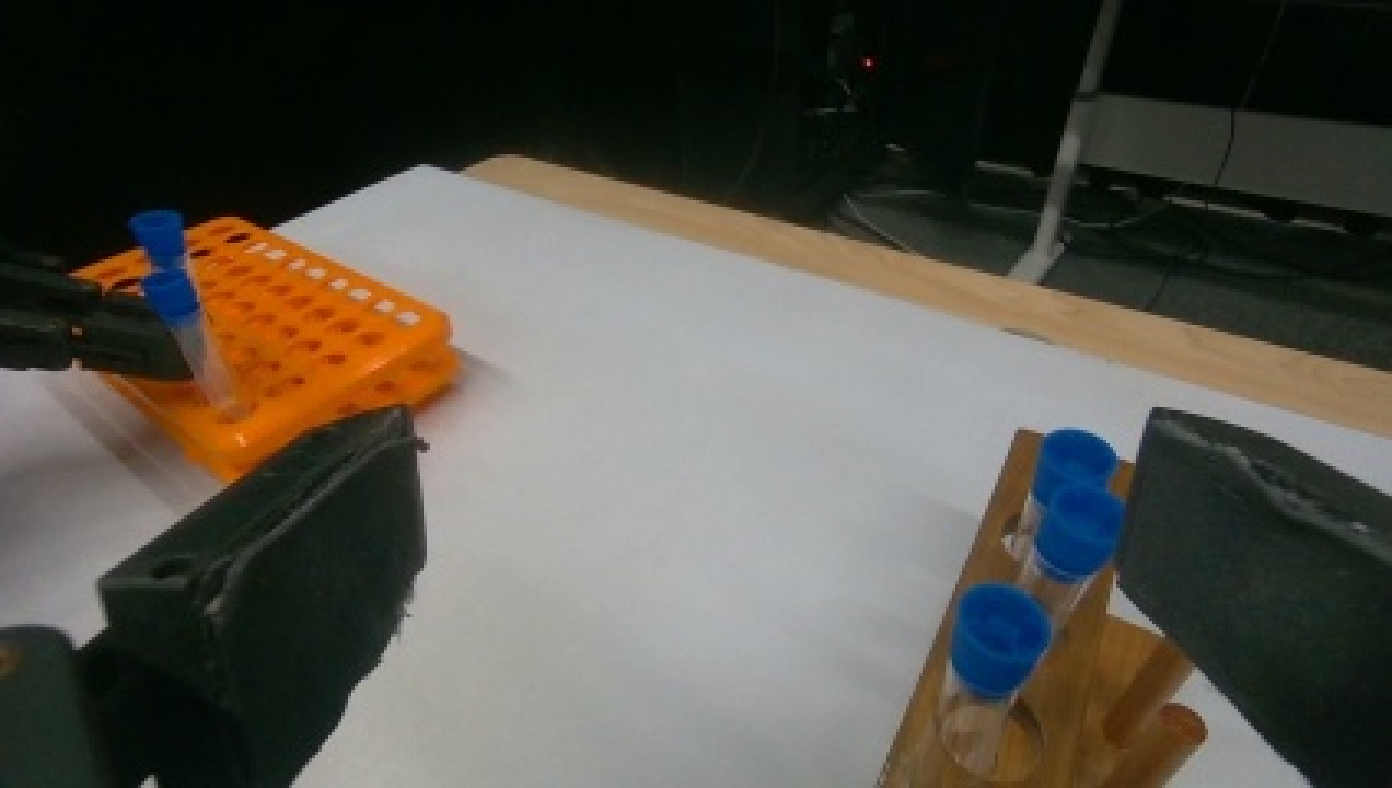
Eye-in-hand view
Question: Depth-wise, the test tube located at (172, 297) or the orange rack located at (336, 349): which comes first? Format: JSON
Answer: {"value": "test tube"}

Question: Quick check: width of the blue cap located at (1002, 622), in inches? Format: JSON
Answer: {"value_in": 0.6}

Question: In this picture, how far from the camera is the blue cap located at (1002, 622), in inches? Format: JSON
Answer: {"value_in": 5.2}

